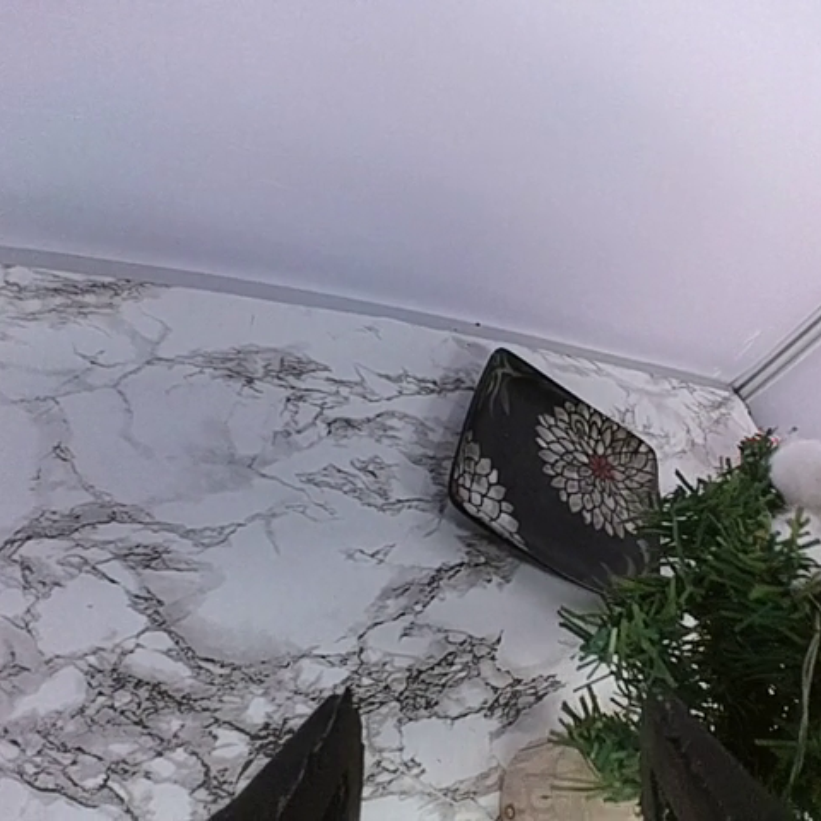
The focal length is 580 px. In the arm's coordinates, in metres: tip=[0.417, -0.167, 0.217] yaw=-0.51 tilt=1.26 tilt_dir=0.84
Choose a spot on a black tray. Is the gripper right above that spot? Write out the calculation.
Black tray: at (546, 474)
Spot straight below the gripper: (257, 790)
Gap right in the picture ≈ 0.178 m
Gap up in the picture ≈ 0.266 m
Picture right, in the arm's axes = (cos(yaw), sin(yaw)) = (cos(-0.51), sin(-0.51)) = (0.873, -0.488)
Picture up, in the arm's axes = (-sin(yaw), cos(yaw)) = (0.488, 0.873)
Move = gap right × picture right + gap up × picture up = 0.178 × (0.873, -0.488) + 0.266 × (0.488, 0.873) = (0.285, 0.145) m
Target = tip + move = (0.417, -0.167) + (0.285, 0.145) = (0.702, -0.022) m
Distance to move = √(0.285² + 0.145²) = 0.320 m
Lined up (within 0.02 m)? 0.320 ≥ 0.02, so no
